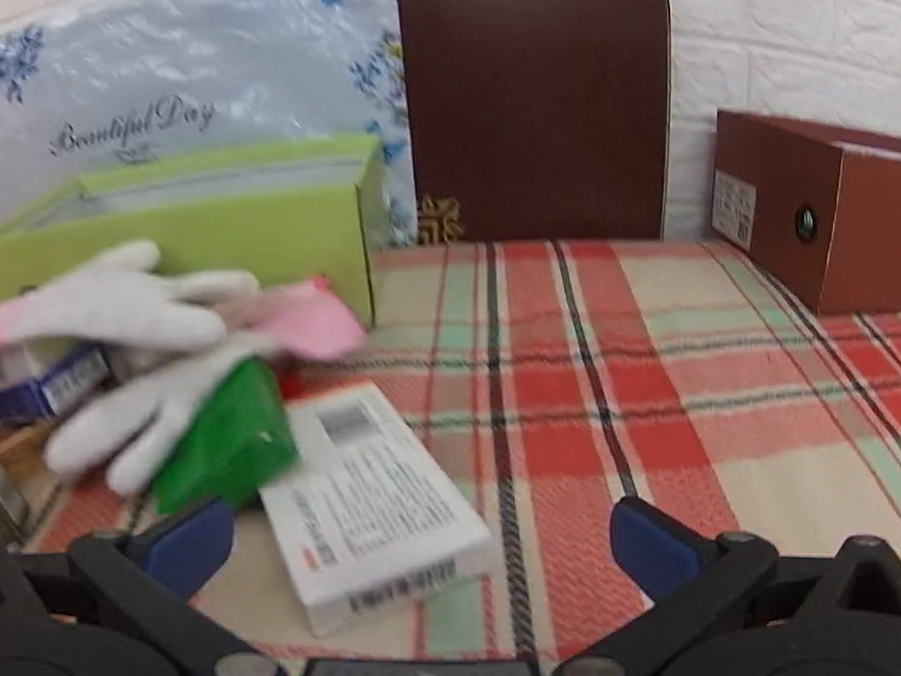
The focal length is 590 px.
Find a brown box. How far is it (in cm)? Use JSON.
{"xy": [896, 237], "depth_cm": 28.5}
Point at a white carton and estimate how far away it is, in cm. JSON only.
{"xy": [370, 501], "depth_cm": 20.3}
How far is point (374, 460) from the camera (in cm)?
22.2
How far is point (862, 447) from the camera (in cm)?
22.2
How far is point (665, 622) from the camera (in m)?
0.064
